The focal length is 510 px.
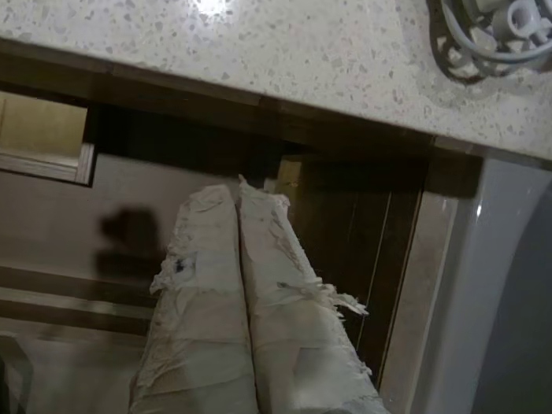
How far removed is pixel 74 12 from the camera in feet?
0.830

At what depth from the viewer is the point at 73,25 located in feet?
0.830

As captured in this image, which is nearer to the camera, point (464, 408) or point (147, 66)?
point (147, 66)

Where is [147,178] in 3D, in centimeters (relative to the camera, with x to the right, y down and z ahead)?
(-21.7, -4.8, 84.2)

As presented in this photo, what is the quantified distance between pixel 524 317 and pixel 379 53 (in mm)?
492

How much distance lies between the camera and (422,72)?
332 mm

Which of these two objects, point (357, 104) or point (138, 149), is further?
point (138, 149)

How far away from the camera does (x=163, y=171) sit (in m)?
0.851

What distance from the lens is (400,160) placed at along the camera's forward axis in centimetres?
67.3

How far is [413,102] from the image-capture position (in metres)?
0.332

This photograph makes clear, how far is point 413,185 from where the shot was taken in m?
0.657

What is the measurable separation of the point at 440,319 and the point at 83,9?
1.806 feet

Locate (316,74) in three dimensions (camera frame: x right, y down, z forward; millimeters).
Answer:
(22, -76, 304)

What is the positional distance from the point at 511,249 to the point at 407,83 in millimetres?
411

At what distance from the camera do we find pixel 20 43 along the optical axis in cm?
24.7

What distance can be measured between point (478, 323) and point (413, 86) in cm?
42.4

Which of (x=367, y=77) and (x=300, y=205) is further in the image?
(x=300, y=205)

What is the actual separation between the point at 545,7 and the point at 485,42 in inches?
1.31

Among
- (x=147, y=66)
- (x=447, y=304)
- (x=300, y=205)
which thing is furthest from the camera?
(x=300, y=205)

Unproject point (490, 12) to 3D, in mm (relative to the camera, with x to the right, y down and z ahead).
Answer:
(120, -111, 320)

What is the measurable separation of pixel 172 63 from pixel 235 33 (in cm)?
3.9

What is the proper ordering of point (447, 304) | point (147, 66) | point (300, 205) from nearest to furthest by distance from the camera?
point (147, 66) < point (447, 304) < point (300, 205)

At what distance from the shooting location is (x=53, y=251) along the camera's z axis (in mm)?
788
